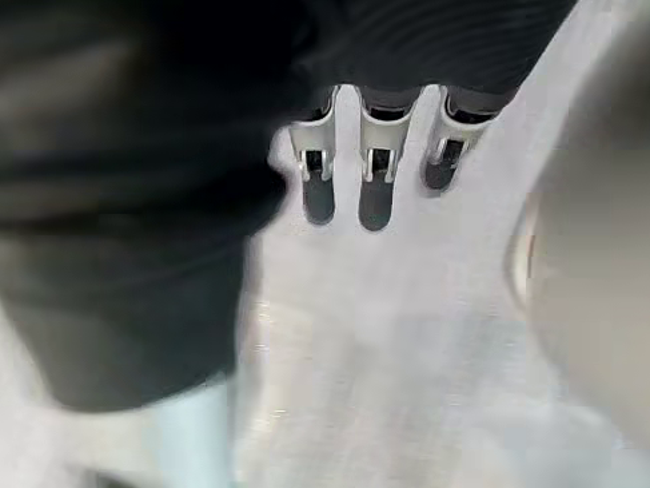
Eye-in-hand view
Check: the spot at pixel 331,385 nearer than 0.26 m to camera?
Answer:
No
Judge whether the spot at pixel 551,4 lies more than 0.03 m away from the camera.
Answer:
Yes
Tell me how far into the scene the spot at pixel 430,301 sits, measured from the camera. (in meters) Just the number.
Answer:
0.56
Is the spot at pixel 515,174 in front of the spot at pixel 28,3, as seen from the camera?
Answer:
No
Figure out whether the spot at pixel 307,338 or the spot at pixel 566,475 is nearer the camera.
Answer:
spot at pixel 566,475
Please estimate how far the spot at pixel 551,4 lies from the spot at pixel 566,475. (in meters) Just the number.
Answer:
0.55
